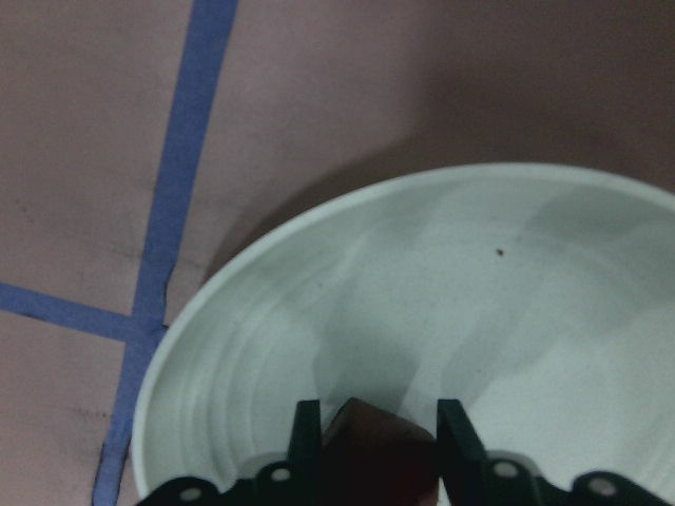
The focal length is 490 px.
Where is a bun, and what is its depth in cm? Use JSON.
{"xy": [371, 452], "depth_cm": 14.1}
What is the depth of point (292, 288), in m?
0.143
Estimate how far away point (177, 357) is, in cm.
13.3
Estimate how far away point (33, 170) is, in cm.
13.7
